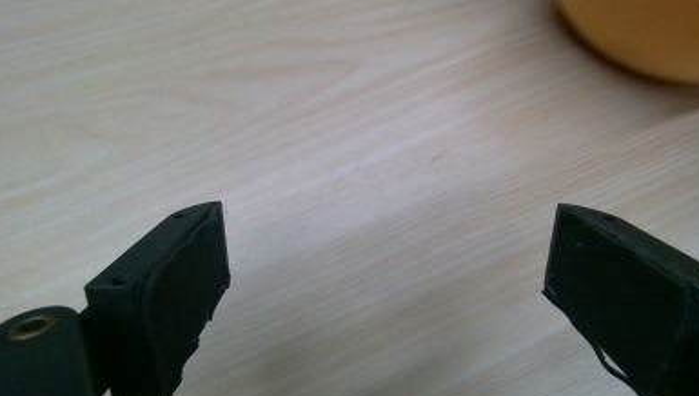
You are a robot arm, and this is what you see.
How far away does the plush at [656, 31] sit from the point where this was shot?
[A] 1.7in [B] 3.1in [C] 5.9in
C
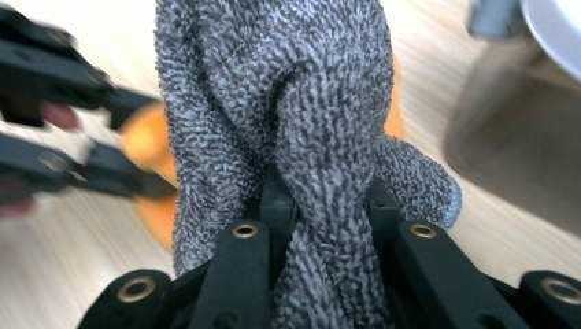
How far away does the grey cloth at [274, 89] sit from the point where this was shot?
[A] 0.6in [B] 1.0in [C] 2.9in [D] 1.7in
C
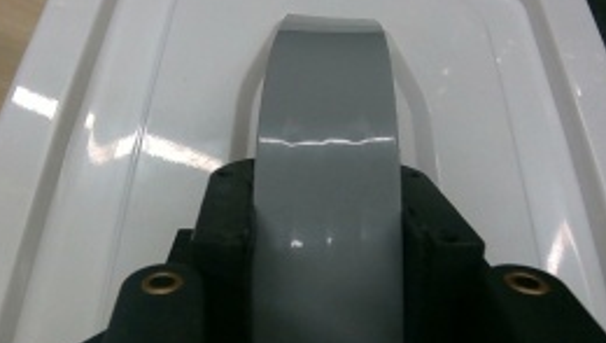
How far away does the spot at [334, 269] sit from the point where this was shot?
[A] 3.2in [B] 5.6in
A
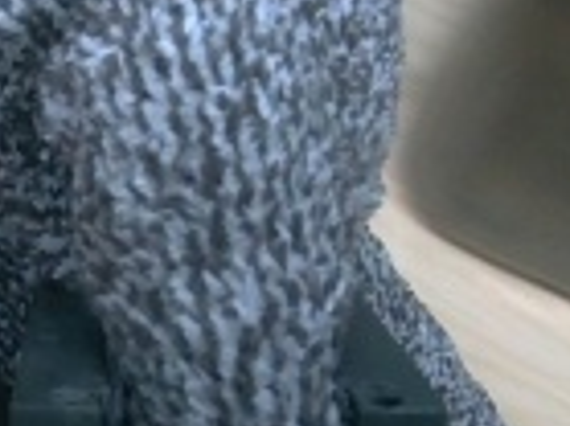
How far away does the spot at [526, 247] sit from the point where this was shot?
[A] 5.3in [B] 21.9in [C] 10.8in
C
